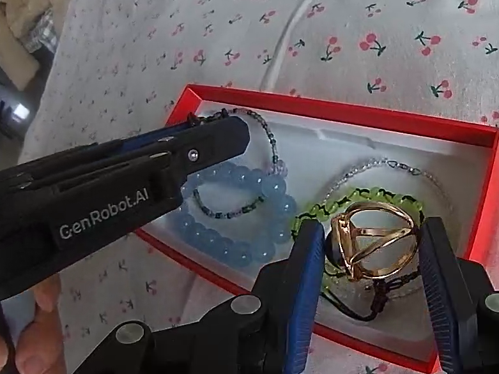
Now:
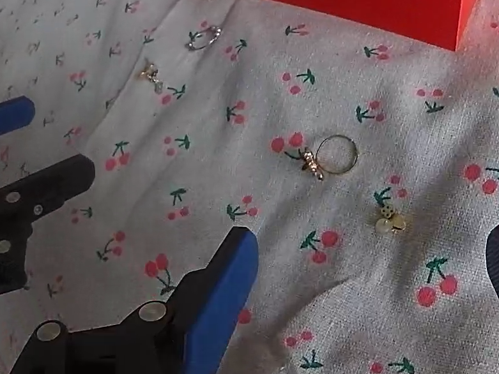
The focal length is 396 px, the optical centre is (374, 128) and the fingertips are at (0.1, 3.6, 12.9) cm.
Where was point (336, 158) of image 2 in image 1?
out of view
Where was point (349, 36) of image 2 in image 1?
[350, 357]
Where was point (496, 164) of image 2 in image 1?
out of view
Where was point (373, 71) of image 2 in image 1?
out of view
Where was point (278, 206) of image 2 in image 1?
out of view
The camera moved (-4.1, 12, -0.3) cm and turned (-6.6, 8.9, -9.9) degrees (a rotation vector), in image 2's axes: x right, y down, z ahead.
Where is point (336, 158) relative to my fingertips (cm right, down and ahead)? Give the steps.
Match in image 1: out of view, so can't triangulate
Estimated depth ~ 14.8 cm
Right of the camera = (x - centre x) * depth / focal length = (336 - 374) * 14.8 / 396 = -1.4 cm
Down from the camera = (y - centre y) * depth / focal length = (158 - 128) * 14.8 / 396 = 1.1 cm
From the fingertips = (right, down, depth) - fingertips = (-1.4, 1.1, 14.8) - (0.1, 3.6, 12.9) = (-1.5, -2.5, 1.9) cm
Between the fingers? no
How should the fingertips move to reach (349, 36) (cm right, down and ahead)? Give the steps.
Match in image 1: (350, 357)
Lens distortion: too large to triangulate
Estimated depth ~ 16.9 cm
Right of the camera = (x - centre x) * depth / focal length = (349 - 374) * 16.9 / 396 = -1.1 cm
Down from the camera = (y - centre y) * depth / focal length = (36 - 128) * 16.9 / 396 = -3.9 cm
From the fingertips = (right, down, depth) - fingertips = (-1.1, -3.9, 16.9) - (0.1, 3.6, 12.9) = (-1.2, -7.5, 4.0) cm
Between the fingers? no
